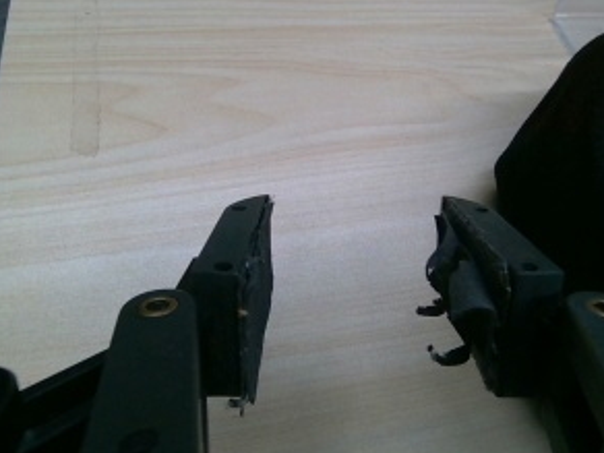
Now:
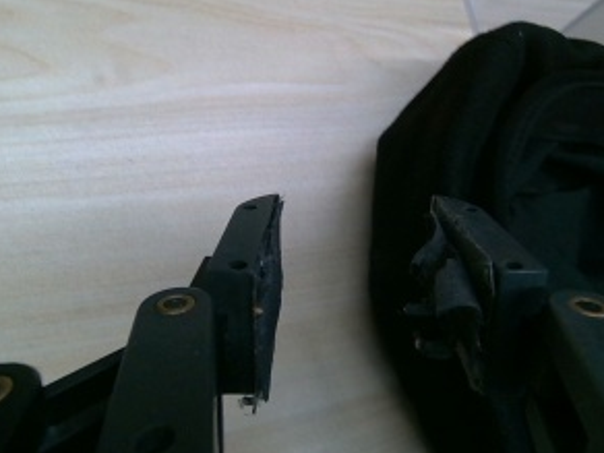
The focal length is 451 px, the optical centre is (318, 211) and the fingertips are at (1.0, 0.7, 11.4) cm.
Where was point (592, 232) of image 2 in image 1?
out of view
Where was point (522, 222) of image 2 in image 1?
out of view
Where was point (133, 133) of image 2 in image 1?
[244, 182]
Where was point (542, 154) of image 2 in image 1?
out of view
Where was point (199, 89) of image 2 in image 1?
[304, 138]
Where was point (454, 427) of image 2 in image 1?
out of view
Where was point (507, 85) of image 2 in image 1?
out of view
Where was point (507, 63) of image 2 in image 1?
out of view
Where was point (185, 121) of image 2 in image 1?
[292, 167]
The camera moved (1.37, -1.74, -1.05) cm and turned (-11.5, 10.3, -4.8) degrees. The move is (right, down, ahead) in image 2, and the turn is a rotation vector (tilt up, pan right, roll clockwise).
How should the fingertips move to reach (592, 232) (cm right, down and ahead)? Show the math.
Match in image 1: out of view, so can't triangulate
Depth ≈ 17.9 cm
Right of the camera = (x - centre x) × depth / focal length = (592 - 318) × 17.9 / 451 = 10.9 cm
Down from the camera = (y - centre y) × depth / focal length = (232 - 211) × 17.9 / 451 = 0.8 cm
From the fingertips = (right, down, depth) - fingertips = (10.9, 0.8, 17.9) - (1.0, 0.7, 11.4) = (9.9, 0.1, 6.5) cm
Between the fingers? no
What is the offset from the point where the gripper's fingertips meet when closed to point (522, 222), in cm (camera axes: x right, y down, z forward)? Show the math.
Match in image 1: out of view, so can't triangulate
Depth ≈ 16.5 cm
Right of the camera = (x - centre x) × depth / focal length = (522 - 318) × 16.5 / 451 = 7.5 cm
Down from the camera = (y - centre y) × depth / focal length = (222 - 211) × 16.5 / 451 = 0.4 cm
From the fingertips = (right, down, depth) - fingertips = (7.5, 0.4, 16.5) - (1.0, 0.7, 11.4) = (6.5, -0.3, 5.1) cm
Between the fingers? no
